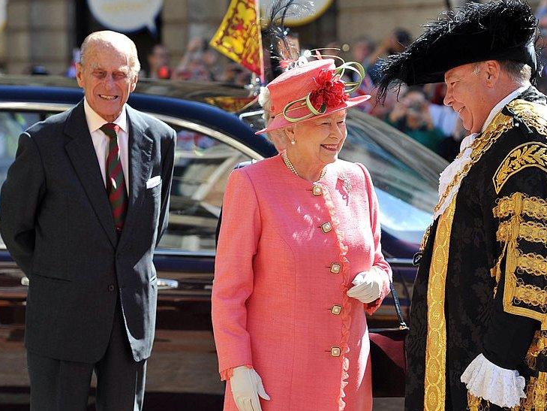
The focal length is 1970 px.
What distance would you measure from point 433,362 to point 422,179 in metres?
3.36

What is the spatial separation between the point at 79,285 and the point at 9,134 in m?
2.59

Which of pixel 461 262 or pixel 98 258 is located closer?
pixel 461 262

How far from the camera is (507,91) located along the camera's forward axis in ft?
18.6

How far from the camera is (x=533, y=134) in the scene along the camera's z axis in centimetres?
537

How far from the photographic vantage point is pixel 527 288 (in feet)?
16.9

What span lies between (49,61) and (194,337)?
24.9 metres

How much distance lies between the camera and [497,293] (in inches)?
208

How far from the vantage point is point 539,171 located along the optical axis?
17.2 ft

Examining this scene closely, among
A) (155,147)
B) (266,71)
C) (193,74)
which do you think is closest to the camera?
(155,147)

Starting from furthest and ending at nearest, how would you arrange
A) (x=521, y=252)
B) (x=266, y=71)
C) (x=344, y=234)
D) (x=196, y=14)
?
(x=196, y=14) > (x=266, y=71) > (x=344, y=234) > (x=521, y=252)

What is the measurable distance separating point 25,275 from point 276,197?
1903 millimetres

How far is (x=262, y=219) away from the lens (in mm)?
6009

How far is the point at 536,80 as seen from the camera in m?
6.06

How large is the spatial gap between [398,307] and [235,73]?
12352 mm

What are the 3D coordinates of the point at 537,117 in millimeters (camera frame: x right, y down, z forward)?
(732, -243, 5441)

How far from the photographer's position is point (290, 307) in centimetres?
601

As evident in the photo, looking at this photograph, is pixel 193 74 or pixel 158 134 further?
pixel 193 74

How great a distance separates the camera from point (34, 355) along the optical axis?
7.04m

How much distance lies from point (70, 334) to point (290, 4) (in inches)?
64.5

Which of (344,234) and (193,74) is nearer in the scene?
(344,234)

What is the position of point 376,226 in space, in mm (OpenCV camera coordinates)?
(341, 70, 6530)

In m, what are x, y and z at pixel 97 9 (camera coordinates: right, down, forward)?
(-2.16, -2.41, 24.31)
